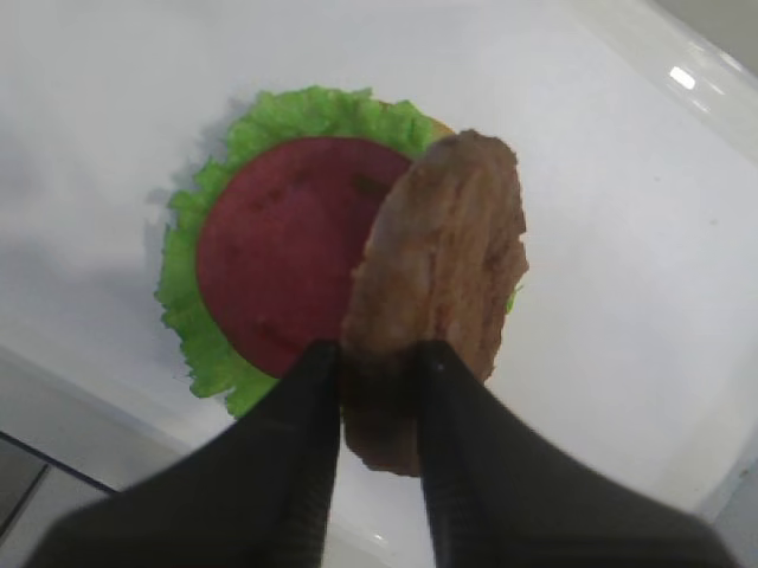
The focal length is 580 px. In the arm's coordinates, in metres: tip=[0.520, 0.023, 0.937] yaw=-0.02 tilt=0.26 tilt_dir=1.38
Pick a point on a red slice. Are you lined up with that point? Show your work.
Red slice: pixel (288, 225)
Spot straight below the gripper: (380, 384)
Gap right in the image: about -0.027 m
Gap up in the image: about 0.030 m
Image right, in the arm's axes = (cos(yaw), sin(yaw)) = (cos(-0.02), sin(-0.02)) = (1.000, -0.020)
Image up, in the arm's axes = (-sin(yaw), cos(yaw)) = (0.020, 1.000)
Move = gap right * image right + gap up * image up = -0.027 * (1.000, -0.020) + 0.030 * (0.020, 1.000) = (-0.026, 0.031) m
Target = tip + move = (0.520, 0.023) + (-0.026, 0.031) = (0.494, 0.054) m
Length of the move = sqrt((-0.026)^2 + 0.031^2) = 0.040 m
Lined up (within 0.02 m)? 0.040 >= 0.02, so no
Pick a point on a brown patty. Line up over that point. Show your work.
Brown patty: pixel (441, 271)
Spot straight below the gripper: (380, 384)
Gap right in the image: about 0.014 m
Gap up in the image: about 0.024 m
Image right, in the arm's axes = (cos(yaw), sin(yaw)) = (cos(-0.02), sin(-0.02)) = (1.000, -0.020)
Image up, in the arm's axes = (-sin(yaw), cos(yaw)) = (0.020, 1.000)
Move = gap right * image right + gap up * image up = 0.014 * (1.000, -0.020) + 0.024 * (0.020, 1.000) = (0.014, 0.024) m
Target = tip + move = (0.520, 0.023) + (0.014, 0.024) = (0.534, 0.047) m
Length of the move = sqrt(0.014^2 + 0.024^2) = 0.028 m
Already lined up (within 0.02 m)? 0.028 >= 0.02, so no
